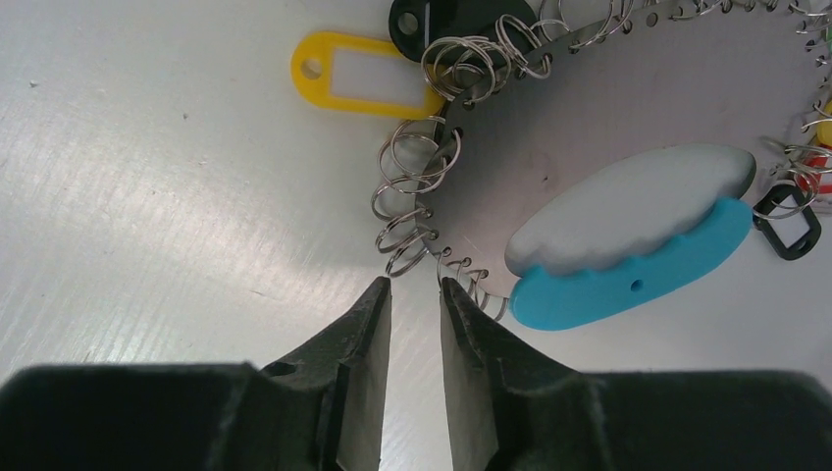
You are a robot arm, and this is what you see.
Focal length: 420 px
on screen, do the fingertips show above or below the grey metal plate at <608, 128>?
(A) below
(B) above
A
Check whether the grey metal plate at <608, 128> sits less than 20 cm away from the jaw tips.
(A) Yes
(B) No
A
